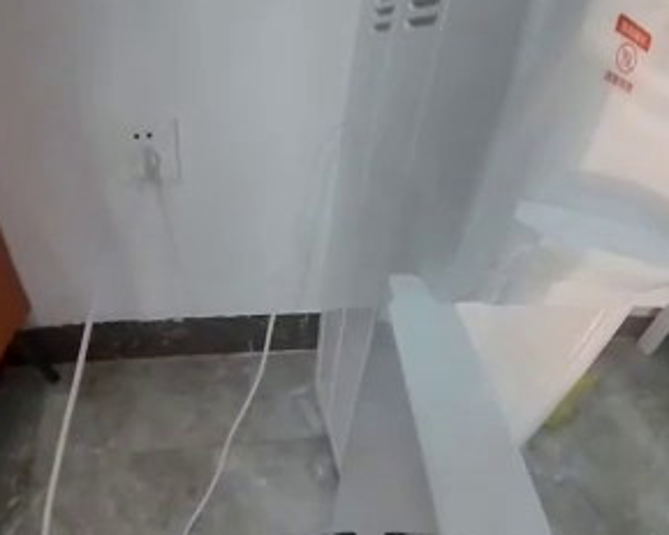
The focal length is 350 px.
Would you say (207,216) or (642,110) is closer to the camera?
(642,110)

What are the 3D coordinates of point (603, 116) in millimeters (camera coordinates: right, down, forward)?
(159, -103, 182)

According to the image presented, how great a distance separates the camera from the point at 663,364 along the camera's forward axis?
2.722 ft

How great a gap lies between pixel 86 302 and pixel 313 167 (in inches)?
18.65

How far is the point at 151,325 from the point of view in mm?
643

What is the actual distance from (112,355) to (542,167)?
781 mm

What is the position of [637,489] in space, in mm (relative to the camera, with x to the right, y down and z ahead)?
(612, 411, 449)

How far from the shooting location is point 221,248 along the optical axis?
593mm

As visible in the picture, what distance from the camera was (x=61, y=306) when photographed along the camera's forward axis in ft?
1.929

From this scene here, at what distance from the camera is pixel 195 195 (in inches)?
21.26

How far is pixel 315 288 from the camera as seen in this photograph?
2.174 ft

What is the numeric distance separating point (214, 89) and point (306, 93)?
123 mm

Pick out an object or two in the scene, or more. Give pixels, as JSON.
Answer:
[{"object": "white cable", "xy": [228, 445]}, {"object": "door", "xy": [434, 411]}]

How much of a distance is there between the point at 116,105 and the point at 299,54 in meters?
0.252

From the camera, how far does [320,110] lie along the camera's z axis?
1.654ft

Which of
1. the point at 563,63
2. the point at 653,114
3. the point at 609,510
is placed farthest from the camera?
the point at 609,510

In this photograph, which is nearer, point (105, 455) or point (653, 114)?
point (653, 114)

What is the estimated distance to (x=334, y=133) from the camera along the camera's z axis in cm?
52.3
